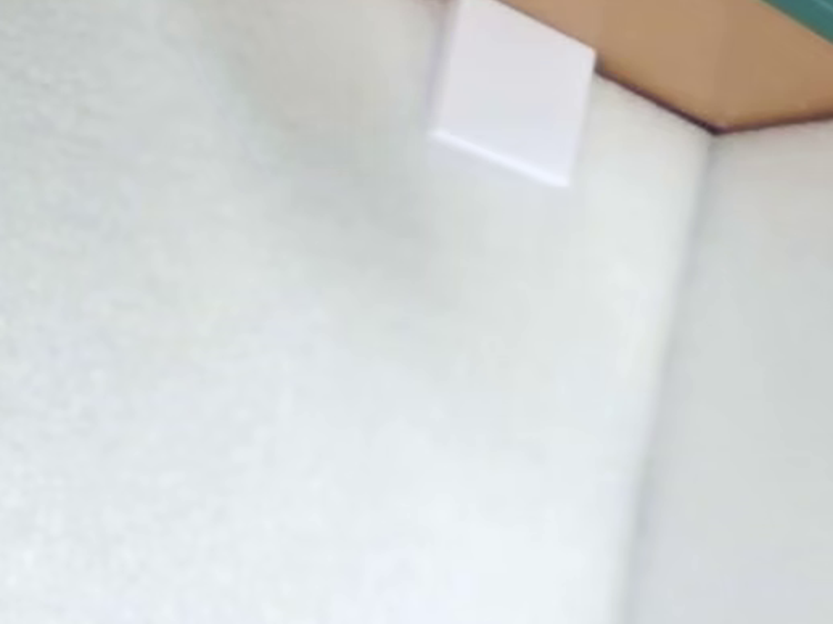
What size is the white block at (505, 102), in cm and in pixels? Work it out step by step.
Actual size ≈ 7.4 cm
Endpoints: (491, 162), (526, 16)
Size in the image = √((526 − 491)² + (162 − 16)²) = 150 px
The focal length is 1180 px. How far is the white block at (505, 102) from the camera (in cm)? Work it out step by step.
Depth = focal length × actual size / size in the image = 1180 × 7.4 / 150 = 58.2 cm
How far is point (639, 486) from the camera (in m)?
0.632
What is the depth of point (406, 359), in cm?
56.2
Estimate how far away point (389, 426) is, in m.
0.557
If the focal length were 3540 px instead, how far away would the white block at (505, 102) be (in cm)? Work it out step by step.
Depth = focal length × actual size / size in the image = 3540 × 7.4 / 150 = 174.6 cm
